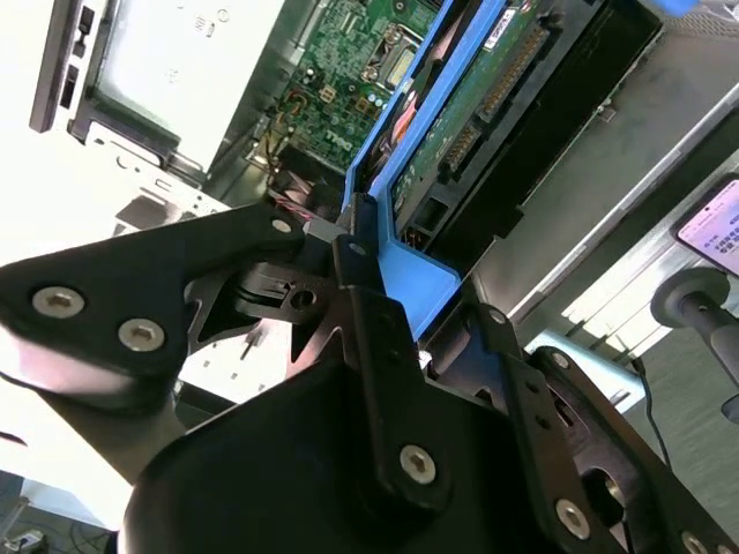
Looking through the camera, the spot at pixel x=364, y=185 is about 202 mm away.
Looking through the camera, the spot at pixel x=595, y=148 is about 377 mm away.
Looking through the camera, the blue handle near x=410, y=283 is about 132 mm away.
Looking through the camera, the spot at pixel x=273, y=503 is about 59 mm away.
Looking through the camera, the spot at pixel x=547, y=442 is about 83 mm away.
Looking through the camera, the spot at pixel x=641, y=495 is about 90 mm away.
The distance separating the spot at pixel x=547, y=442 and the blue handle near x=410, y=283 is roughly 60 mm.
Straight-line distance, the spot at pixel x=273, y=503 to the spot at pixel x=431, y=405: 30 mm.
